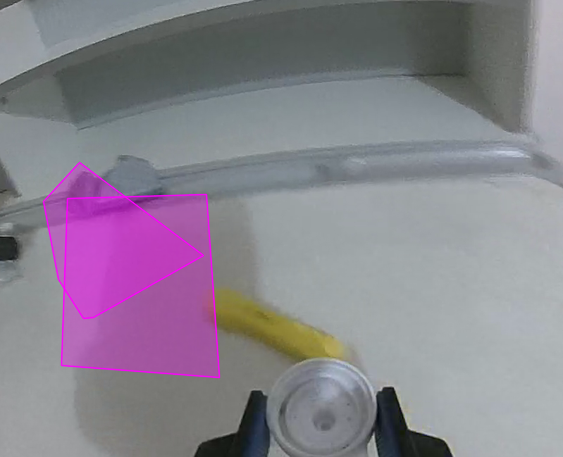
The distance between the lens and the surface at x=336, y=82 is 0.450 m.
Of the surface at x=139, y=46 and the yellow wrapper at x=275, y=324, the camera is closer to the yellow wrapper at x=275, y=324.
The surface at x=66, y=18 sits 0.409 m from the camera.
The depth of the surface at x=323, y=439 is 0.101 m.
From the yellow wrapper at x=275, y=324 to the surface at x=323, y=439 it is 0.099 m.
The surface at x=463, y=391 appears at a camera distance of 0.162 m.
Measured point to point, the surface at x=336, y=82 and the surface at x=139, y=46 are 0.221 m apart.
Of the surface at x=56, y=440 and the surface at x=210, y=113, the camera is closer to the surface at x=56, y=440.
